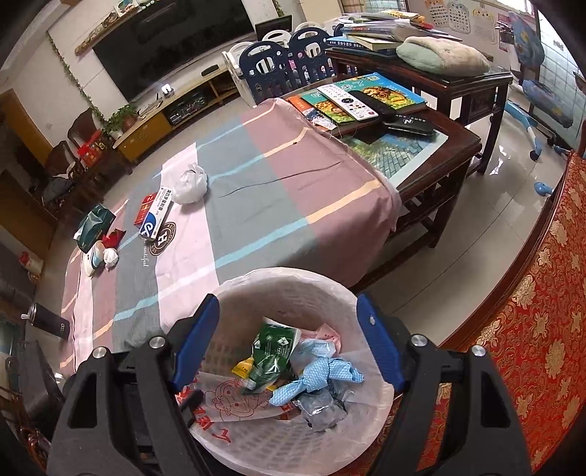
Q: From where this photo was taken, how far away is the white lined trash basket located at (322, 283) in cm?
A: 26 cm from the camera.
Q: Which is nearer to the camera, would you say: the TV stand located at (175, 102) or the paper ball located at (109, 256)?
A: Should be the paper ball.
Q: How far back from the lens is the blue cloth located at (314, 379) in cm?
A: Somewhere near 27 cm.
Q: What is the Euclidean distance between the paper ball located at (109, 256) and the TV stand located at (175, 102) in cm?
A: Around 212 cm.
Q: Please tell me the depth of the crumpled white bag located at (190, 182) as seen from the camera. Answer in cm.
A: The camera is 40 cm from the crumpled white bag located at (190, 182).
Q: Check whether the distance from the camera to the green wrapper located at (273, 351) exceeds 60 cm. Return a boolean.
A: False
Q: Which is the more distant of the spot at (480, 263) and the blue-white box located at (156, 216)?
A: It would be the spot at (480, 263).
Q: As seen in the photo, which lies farther from the camera: the spot at (249, 97) or the spot at (467, 252)?
A: the spot at (249, 97)
